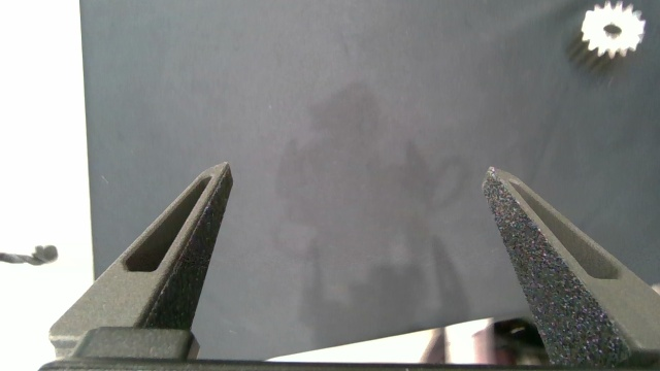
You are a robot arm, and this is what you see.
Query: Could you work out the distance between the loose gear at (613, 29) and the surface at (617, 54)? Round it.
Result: 0.02m
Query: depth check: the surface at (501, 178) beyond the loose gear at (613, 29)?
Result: no
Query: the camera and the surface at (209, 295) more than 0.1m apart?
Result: yes
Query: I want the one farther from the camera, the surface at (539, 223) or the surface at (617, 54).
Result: the surface at (617, 54)
